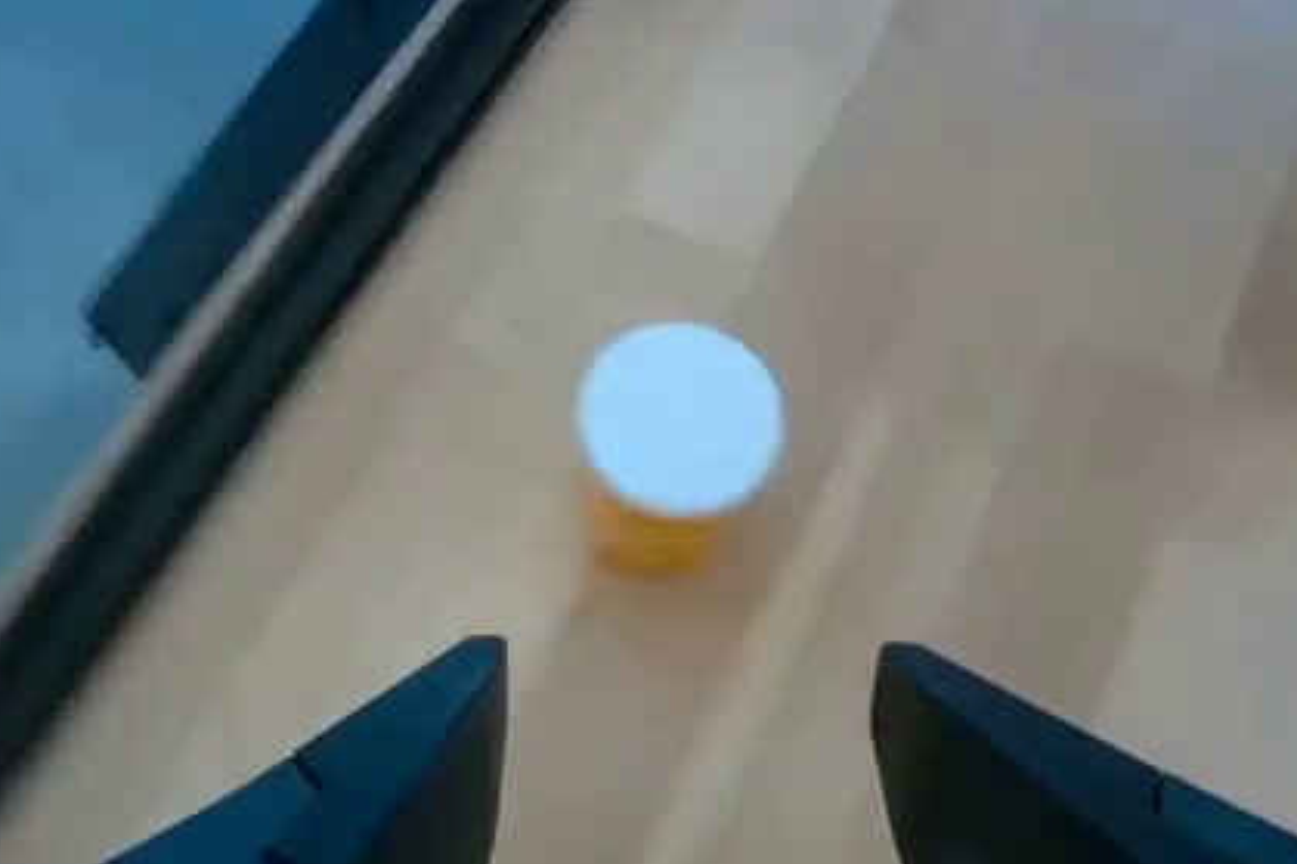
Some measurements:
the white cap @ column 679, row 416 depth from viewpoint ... 21.8 centimeters
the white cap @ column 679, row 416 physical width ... 4.5 centimeters
